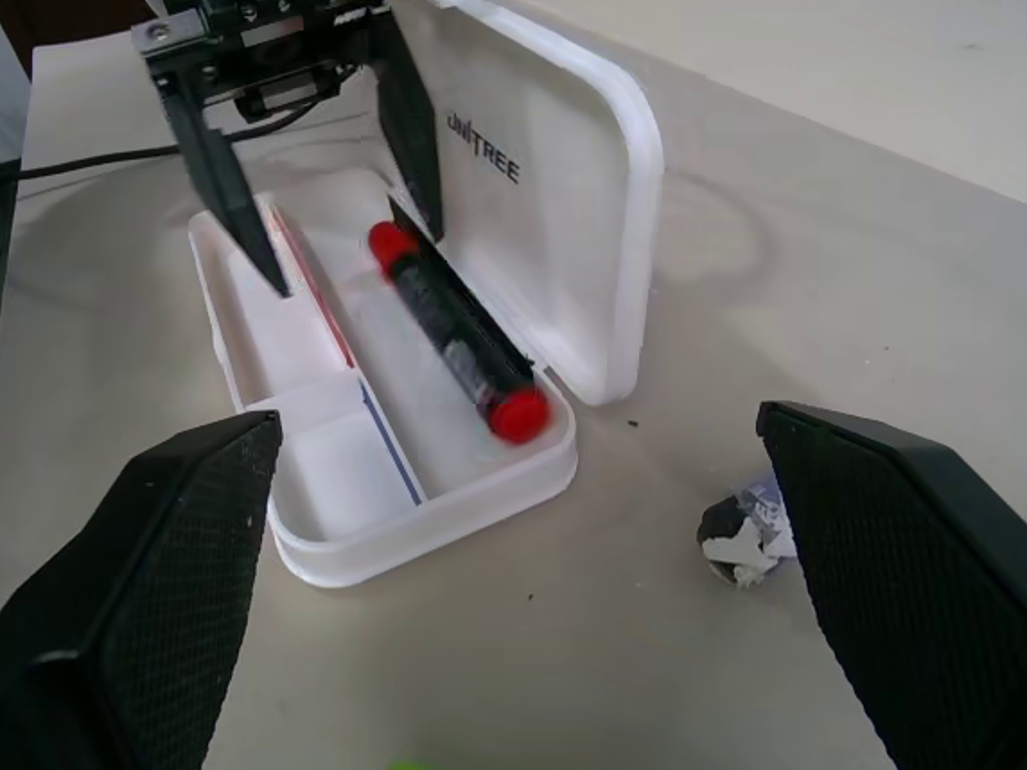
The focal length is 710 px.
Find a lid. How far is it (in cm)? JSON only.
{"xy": [550, 149], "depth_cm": 17.4}
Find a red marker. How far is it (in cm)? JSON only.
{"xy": [494, 374], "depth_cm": 20.5}
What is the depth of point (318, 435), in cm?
22.2
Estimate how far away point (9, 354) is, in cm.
28.3
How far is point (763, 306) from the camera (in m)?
0.239
